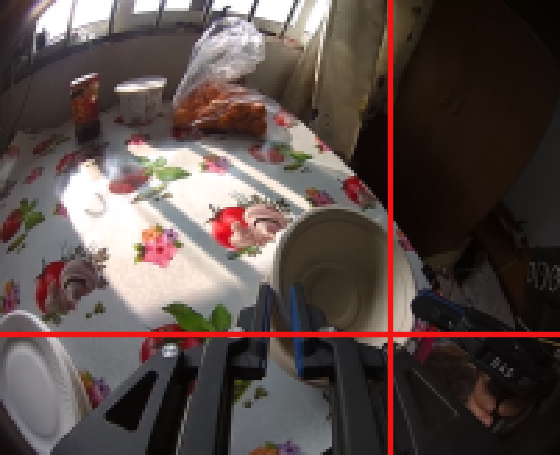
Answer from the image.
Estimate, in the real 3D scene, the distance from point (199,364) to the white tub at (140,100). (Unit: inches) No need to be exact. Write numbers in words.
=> Eighteen inches
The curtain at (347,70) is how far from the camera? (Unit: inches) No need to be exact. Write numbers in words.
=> Seventeen inches
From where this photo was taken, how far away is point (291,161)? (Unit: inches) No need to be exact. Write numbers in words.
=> Fifteen inches
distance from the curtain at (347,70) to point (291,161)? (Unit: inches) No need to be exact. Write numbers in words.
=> Fourteen inches
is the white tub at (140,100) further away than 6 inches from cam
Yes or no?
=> Yes
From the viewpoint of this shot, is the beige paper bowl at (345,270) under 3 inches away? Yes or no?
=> No
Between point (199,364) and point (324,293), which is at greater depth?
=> Point (324,293)
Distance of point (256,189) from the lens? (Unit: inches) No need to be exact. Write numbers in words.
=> Twelve inches
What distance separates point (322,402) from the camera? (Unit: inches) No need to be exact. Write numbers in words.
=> Six inches
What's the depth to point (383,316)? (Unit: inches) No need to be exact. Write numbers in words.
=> Six inches
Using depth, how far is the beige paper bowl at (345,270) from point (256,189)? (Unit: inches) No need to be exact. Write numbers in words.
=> Seven inches
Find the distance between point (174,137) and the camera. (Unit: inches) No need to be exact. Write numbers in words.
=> Thirteen inches
